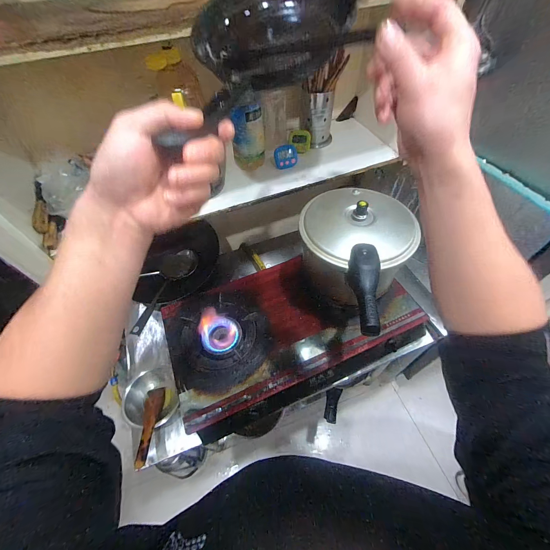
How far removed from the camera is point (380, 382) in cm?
145.7

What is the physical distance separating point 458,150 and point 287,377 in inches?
24.19

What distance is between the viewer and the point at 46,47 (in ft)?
1.24

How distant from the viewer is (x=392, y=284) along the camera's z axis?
2.621 feet

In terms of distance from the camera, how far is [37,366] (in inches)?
9.24

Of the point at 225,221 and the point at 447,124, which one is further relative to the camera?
the point at 225,221

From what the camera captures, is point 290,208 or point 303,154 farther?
point 290,208

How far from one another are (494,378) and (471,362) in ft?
0.08

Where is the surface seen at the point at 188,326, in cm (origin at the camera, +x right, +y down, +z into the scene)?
(-24.6, 14.6, 76.4)

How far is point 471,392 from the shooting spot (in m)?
0.30

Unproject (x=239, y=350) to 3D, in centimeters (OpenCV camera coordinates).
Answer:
(-9.9, 20.8, 73.6)

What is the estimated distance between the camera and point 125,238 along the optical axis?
22.8cm

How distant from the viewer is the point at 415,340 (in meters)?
0.78

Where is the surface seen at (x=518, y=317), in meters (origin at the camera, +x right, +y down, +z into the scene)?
(0.250, 0.044, 0.274)

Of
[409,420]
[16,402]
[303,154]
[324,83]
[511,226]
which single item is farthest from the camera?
[409,420]

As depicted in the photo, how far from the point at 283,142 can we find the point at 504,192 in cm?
59.7

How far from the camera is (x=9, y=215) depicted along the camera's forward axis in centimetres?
57.9

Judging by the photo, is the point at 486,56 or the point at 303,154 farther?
the point at 303,154

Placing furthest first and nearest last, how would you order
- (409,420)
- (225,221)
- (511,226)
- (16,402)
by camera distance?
(409,420) > (225,221) > (511,226) > (16,402)

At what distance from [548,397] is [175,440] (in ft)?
2.46

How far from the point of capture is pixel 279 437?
133.1 centimetres

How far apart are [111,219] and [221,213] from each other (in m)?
0.96

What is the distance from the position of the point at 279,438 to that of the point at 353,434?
384mm
